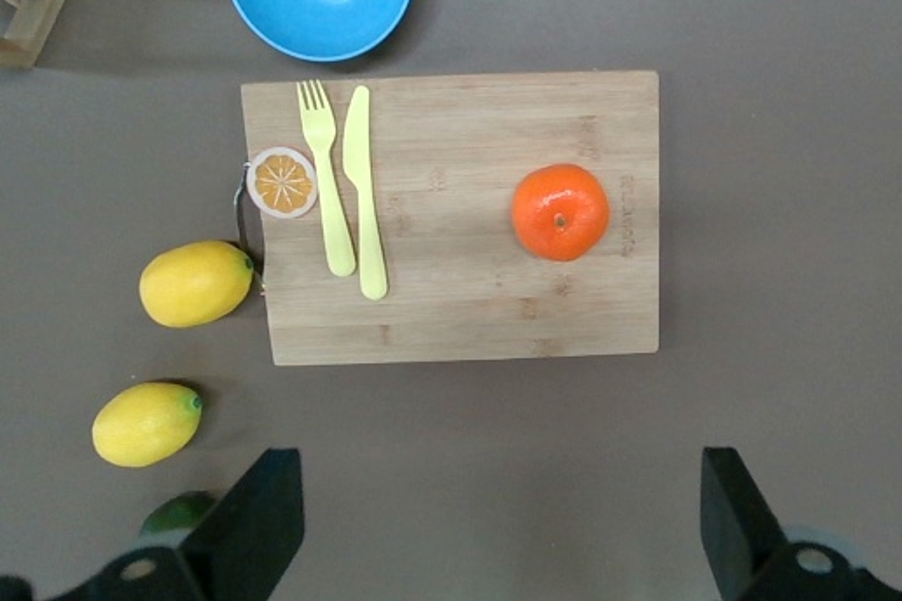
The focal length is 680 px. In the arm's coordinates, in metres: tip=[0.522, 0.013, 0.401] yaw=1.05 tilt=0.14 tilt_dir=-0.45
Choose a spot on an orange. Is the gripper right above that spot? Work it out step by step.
Orange: pixel (562, 207)
Spot straight below the gripper: (527, 182)
Gap right in the image ≈ 0.025 m
Gap up in the image ≈ -0.014 m
Image right, in the arm's axes = (cos(yaw), sin(yaw)) = (cos(1.05), sin(1.05)) = (0.498, 0.867)
Image up, in the arm's axes = (-sin(yaw), cos(yaw)) = (-0.867, 0.498)
Move = gap right × image right + gap up × image up = 0.025 × (0.498, 0.867) + (-0.014) × (-0.867, 0.498) = (0.025, 0.015) m
Target = tip + move = (0.522, 0.013) + (0.025, 0.015) = (0.547, 0.028) m
Length of the move = √(0.025² + 0.015²) = 0.029 m
Lined up (within 0.02 m)? 0.029 ≥ 0.02, so no
